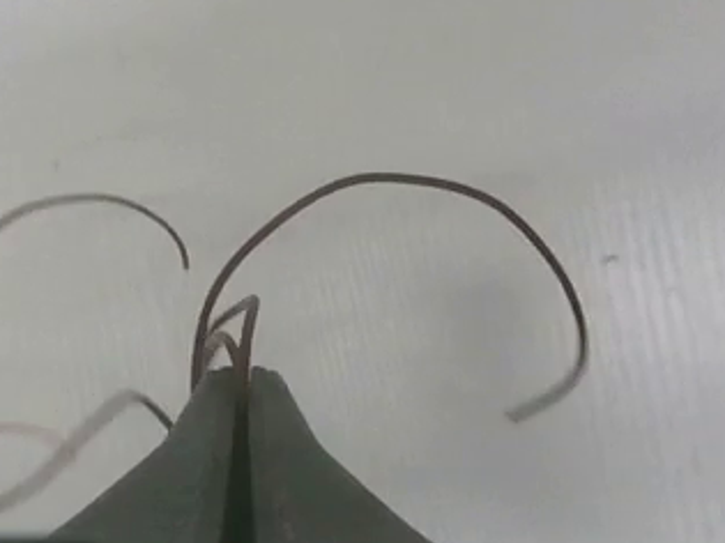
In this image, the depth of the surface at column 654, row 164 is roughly 13 inches.
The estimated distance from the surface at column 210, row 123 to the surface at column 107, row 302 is 3 inches.
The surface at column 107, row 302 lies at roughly 14 inches from the camera.
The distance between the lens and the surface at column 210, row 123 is 14 inches.
